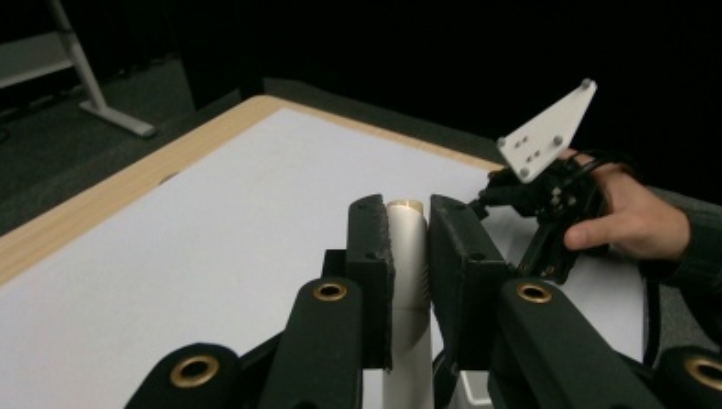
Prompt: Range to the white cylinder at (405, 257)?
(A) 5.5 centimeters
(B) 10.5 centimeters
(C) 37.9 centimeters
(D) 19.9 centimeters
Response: (B)

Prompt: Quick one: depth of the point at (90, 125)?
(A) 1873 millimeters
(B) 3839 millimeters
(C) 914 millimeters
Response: (A)

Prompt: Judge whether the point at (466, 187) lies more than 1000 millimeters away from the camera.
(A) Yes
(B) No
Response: (B)

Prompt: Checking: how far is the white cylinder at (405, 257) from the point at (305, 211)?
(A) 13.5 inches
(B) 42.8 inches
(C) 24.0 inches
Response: (A)

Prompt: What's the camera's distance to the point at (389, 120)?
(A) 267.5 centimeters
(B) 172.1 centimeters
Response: (B)

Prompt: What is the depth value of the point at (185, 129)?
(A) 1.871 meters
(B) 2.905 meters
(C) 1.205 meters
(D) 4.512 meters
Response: (A)

